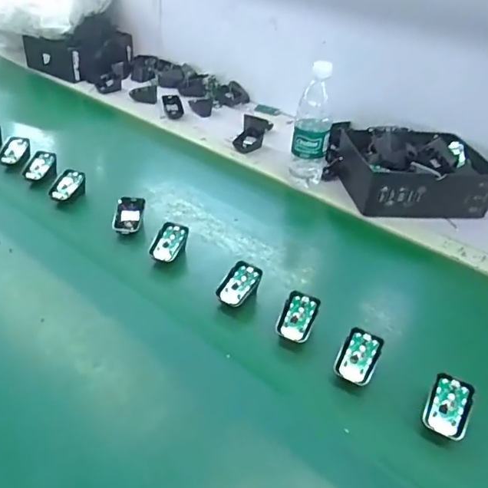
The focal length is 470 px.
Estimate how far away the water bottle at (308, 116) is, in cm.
87.4
